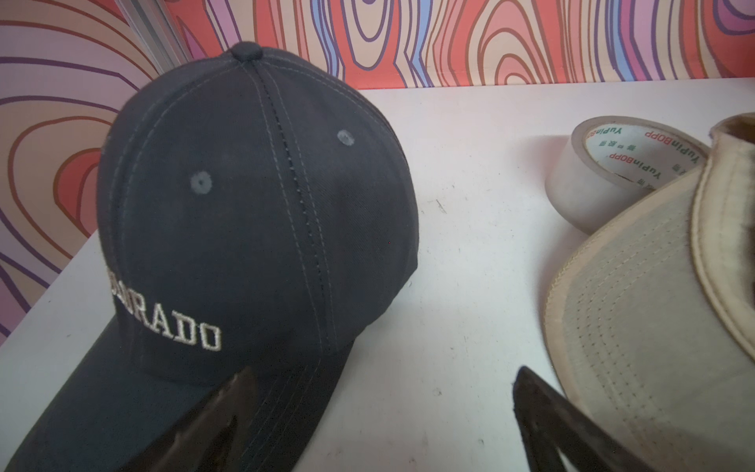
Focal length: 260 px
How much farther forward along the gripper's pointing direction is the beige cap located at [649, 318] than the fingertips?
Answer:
4 centimeters
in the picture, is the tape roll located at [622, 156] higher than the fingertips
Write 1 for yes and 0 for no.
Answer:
1
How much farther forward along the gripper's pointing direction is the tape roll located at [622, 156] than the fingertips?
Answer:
18 centimeters
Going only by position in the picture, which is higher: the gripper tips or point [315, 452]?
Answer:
the gripper tips
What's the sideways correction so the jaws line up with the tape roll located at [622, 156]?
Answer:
right 22 centimeters
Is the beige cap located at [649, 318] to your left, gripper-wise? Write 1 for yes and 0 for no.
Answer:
0
